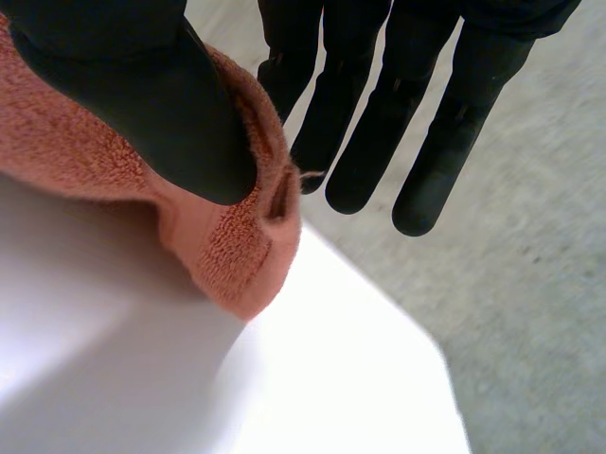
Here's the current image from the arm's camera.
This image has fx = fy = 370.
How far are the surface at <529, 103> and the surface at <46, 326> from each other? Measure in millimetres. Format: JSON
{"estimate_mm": 617}
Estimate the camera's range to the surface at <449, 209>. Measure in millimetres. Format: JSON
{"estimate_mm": 589}
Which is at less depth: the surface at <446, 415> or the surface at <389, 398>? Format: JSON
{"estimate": "surface at <389, 398>"}
